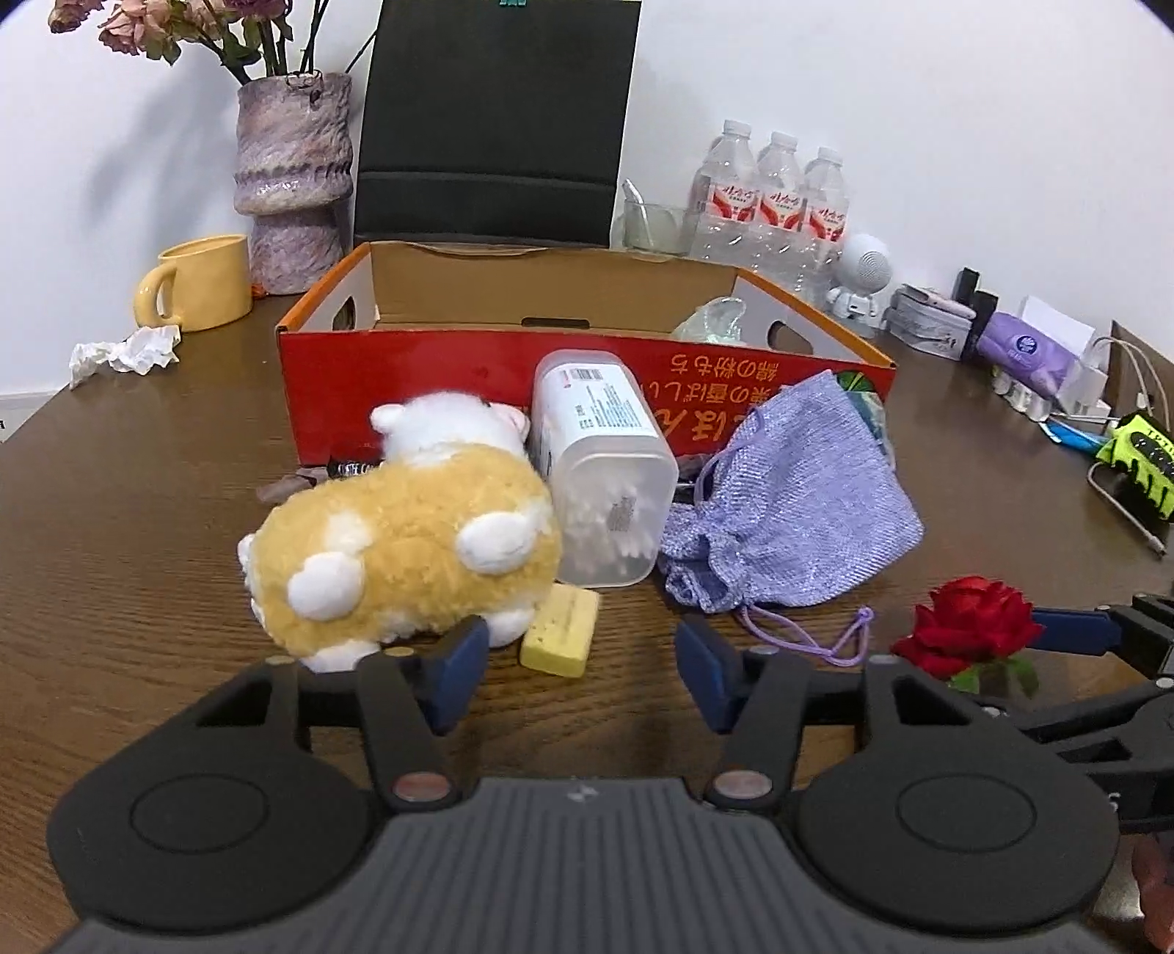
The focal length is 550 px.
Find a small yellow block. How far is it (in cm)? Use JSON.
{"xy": [561, 631], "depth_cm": 17.7}
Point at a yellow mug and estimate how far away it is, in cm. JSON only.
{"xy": [198, 282], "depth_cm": 37.9}
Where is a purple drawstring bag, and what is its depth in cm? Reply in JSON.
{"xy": [792, 506], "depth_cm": 23.5}
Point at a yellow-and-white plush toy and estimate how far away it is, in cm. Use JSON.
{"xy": [396, 543], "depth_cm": 15.0}
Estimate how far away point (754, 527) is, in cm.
21.2
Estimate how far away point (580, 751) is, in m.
0.155
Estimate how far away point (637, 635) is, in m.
0.195
